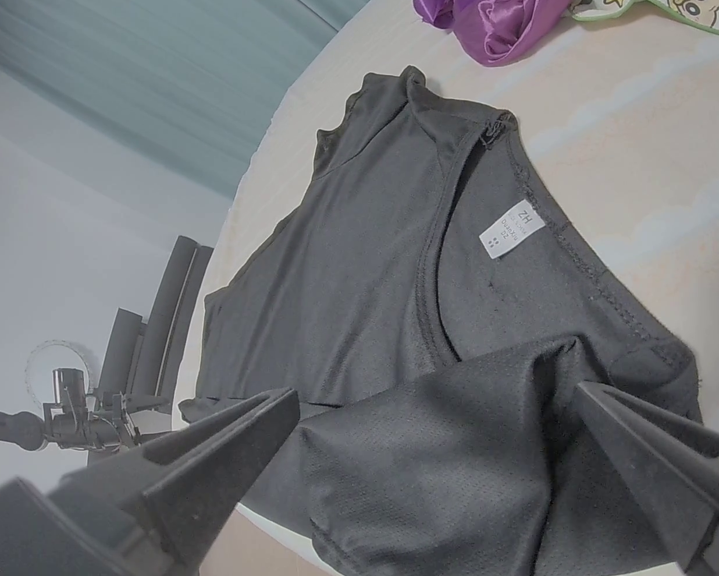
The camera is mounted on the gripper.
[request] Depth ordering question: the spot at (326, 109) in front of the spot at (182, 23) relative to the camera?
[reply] Yep.
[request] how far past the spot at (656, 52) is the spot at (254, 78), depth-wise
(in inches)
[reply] 55.7 in.
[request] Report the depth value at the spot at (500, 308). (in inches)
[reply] 5.1 in.
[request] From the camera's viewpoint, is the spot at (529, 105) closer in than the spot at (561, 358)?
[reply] Nope.
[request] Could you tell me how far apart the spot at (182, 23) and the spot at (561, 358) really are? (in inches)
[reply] 81.9 in.
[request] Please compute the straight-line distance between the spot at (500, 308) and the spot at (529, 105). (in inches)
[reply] 5.2 in.
